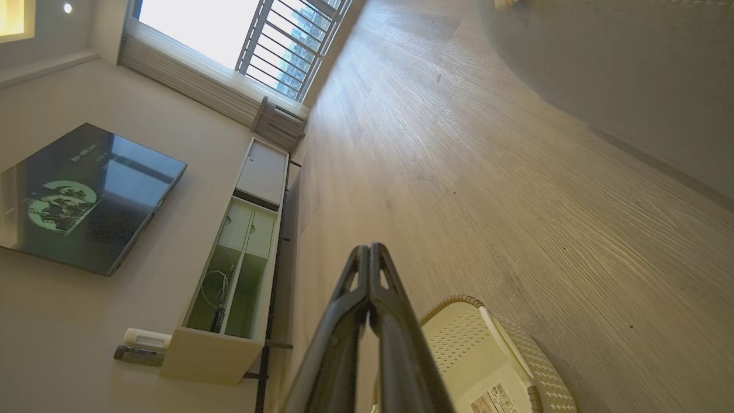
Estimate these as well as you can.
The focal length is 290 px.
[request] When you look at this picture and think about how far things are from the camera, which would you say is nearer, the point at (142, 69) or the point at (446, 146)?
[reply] point at (446, 146)
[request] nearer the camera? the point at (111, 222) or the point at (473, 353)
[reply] point at (473, 353)
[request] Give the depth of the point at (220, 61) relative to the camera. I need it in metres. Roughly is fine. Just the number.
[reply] 3.8
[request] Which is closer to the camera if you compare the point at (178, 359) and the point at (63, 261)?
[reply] point at (178, 359)
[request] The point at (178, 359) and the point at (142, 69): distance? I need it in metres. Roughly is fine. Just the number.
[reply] 3.6
